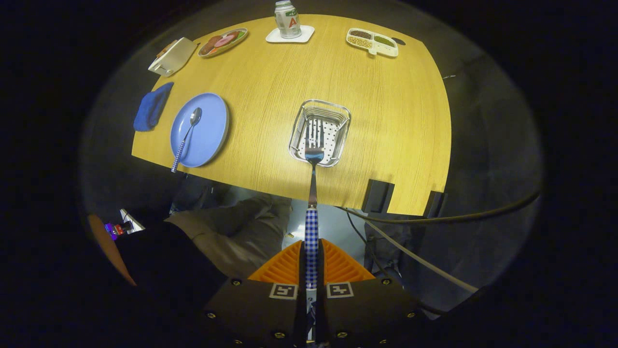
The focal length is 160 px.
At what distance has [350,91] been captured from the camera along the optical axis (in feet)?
0.939

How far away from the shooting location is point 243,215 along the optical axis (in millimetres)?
576

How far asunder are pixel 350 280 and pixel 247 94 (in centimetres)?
41.0

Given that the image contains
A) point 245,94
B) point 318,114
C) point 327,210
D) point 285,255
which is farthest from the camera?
point 327,210

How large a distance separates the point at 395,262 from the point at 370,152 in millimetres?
1412

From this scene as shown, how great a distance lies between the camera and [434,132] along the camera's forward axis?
28.9 centimetres

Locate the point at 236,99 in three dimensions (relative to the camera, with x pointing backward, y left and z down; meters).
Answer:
(-0.298, 0.180, -0.219)

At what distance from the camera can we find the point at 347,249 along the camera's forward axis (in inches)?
48.19

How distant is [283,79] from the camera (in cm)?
28.8

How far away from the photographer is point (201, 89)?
29.3cm

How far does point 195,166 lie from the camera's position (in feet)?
0.978

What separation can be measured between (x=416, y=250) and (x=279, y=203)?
1133mm

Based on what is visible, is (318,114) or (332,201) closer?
(318,114)

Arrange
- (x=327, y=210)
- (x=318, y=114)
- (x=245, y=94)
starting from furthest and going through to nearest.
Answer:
(x=327, y=210) → (x=245, y=94) → (x=318, y=114)

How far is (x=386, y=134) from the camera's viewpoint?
29.8cm

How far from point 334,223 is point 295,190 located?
96.3 centimetres

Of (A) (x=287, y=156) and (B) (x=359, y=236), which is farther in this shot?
(B) (x=359, y=236)

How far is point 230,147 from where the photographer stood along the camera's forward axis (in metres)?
0.315

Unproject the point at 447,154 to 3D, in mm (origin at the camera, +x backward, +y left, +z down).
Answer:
(-295, -349, -76)

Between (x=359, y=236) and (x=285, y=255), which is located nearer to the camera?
(x=285, y=255)

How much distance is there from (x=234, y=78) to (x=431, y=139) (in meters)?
0.530

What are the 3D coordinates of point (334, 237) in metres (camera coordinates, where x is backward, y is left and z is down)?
(-1.206, -0.174, 0.529)

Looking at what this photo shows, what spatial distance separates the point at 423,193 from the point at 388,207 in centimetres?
10.9
